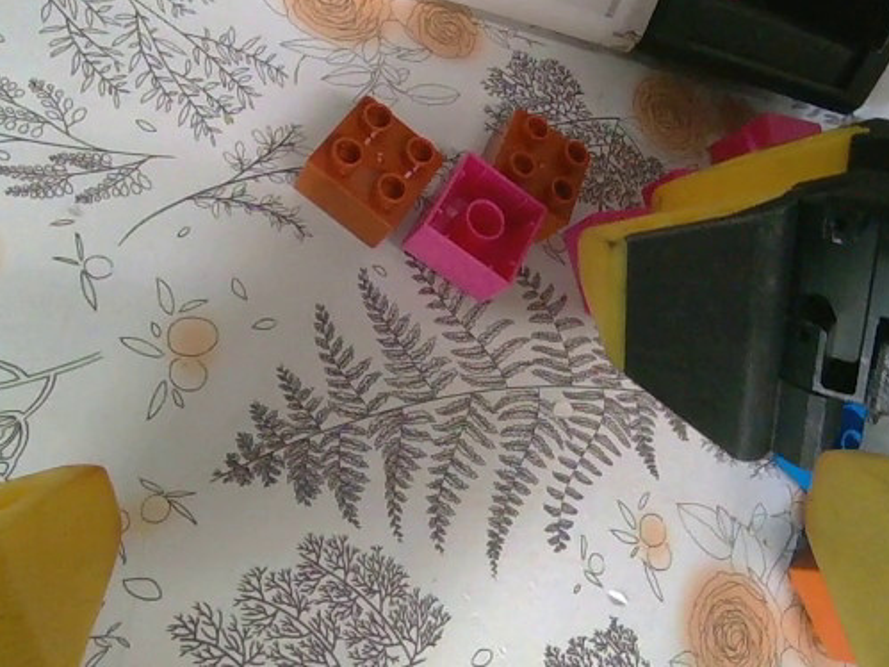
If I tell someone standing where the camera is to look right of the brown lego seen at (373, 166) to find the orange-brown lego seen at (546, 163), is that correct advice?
yes
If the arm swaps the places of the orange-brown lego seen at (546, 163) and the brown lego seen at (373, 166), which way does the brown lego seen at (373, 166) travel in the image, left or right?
right
